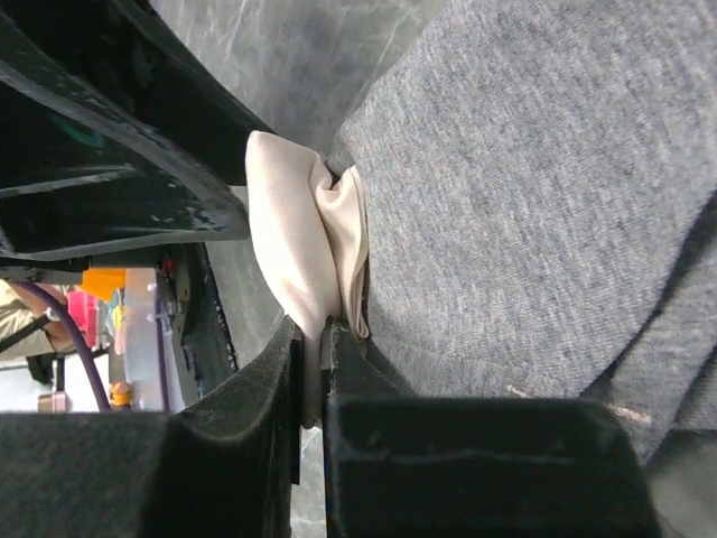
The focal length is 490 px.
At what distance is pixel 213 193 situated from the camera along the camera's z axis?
0.462 ft

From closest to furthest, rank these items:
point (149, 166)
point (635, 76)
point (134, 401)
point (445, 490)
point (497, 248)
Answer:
point (445, 490) → point (635, 76) → point (497, 248) → point (149, 166) → point (134, 401)

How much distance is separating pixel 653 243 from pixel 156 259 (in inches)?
15.04

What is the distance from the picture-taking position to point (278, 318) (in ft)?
0.717

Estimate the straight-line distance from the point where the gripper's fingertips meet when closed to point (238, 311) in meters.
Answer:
0.134

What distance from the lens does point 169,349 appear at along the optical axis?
444 mm

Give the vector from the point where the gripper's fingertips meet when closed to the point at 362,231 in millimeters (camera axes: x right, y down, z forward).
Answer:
(12, -28, -14)

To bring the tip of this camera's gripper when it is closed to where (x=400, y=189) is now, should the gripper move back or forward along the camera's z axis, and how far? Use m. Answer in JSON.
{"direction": "back", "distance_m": 0.033}

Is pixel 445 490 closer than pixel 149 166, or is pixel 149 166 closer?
pixel 445 490

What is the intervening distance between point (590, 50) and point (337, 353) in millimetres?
75

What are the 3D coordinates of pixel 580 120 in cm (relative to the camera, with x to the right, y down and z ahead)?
(3.6, -2.4, 7.9)

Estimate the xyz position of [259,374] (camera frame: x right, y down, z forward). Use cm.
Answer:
(-2.0, 2.1, 9.8)

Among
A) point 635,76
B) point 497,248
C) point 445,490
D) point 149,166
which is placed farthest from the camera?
point 149,166

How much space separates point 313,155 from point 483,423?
5.37 inches

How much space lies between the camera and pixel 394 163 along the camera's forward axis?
0.381 feet

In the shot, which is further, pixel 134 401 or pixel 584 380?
pixel 134 401

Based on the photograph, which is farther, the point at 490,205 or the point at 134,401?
the point at 134,401

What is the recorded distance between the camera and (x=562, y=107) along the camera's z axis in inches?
3.21

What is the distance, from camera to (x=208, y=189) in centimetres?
14.1

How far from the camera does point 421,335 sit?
0.372ft

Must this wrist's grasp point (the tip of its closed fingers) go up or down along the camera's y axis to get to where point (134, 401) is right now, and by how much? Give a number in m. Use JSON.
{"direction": "down", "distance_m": 0.177}

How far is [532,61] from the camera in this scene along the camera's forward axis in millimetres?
85

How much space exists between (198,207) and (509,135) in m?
0.094

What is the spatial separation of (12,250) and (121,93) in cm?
6.6

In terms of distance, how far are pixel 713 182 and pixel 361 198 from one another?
8.6cm

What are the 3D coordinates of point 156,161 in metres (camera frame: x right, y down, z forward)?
(-0.058, -0.031, 0.138)

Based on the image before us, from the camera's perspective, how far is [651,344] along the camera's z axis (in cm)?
7.3
